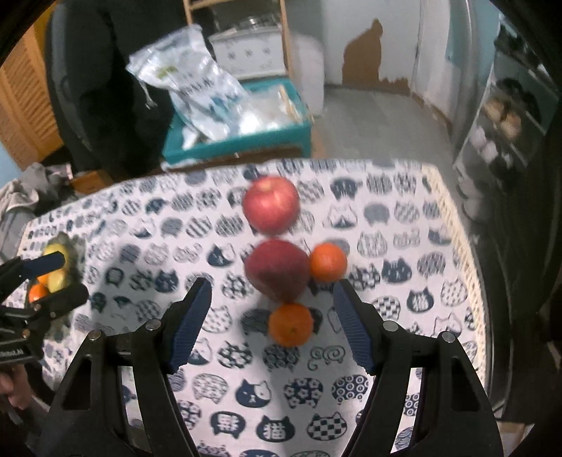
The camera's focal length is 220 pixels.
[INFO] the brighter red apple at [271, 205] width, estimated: 7.0cm
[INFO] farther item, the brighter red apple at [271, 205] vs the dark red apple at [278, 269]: the brighter red apple
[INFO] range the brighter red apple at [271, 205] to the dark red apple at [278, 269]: 7.5cm
